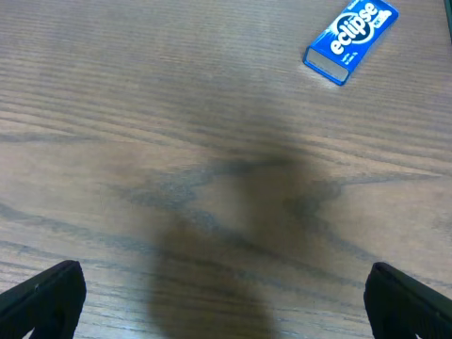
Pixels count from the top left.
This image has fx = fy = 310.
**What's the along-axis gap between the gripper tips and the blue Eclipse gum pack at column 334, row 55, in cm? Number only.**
17.1

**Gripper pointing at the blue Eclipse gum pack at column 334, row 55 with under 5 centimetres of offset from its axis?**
no

